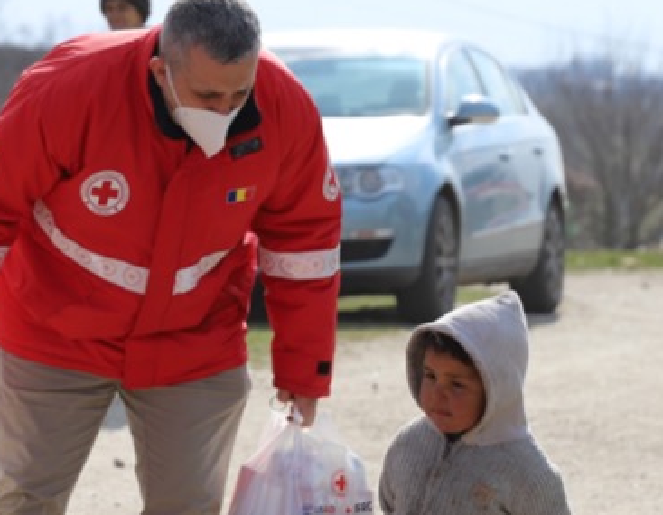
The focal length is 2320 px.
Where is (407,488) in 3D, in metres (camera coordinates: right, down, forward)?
(0.16, 0.50, 4.99)

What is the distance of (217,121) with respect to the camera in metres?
5.17

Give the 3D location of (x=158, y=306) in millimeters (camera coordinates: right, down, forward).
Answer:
(-404, 114, 5421)

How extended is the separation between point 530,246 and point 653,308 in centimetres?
190

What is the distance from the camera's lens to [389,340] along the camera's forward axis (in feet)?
46.8

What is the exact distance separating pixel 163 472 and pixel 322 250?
2.17 feet

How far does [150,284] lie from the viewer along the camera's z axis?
5.39m

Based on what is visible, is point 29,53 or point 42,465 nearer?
point 42,465

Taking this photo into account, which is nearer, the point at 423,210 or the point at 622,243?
the point at 423,210

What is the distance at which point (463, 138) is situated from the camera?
15.2 meters

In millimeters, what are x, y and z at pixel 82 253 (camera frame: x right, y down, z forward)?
(-575, -8, 5381)

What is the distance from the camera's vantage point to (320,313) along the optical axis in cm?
569

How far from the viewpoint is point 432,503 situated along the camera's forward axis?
4.93m

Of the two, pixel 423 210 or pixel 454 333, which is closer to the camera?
pixel 454 333

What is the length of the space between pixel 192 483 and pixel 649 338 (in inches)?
407

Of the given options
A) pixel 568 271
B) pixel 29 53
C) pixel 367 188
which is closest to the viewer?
pixel 367 188

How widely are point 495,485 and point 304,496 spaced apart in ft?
2.87

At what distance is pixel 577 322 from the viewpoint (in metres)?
16.4

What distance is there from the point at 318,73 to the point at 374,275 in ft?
5.89

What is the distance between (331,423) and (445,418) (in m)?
0.92

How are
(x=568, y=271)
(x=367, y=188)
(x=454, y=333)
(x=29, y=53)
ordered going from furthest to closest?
1. (x=29, y=53)
2. (x=568, y=271)
3. (x=367, y=188)
4. (x=454, y=333)

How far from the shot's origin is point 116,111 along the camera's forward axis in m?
5.25

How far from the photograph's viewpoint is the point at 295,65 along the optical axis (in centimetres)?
1583
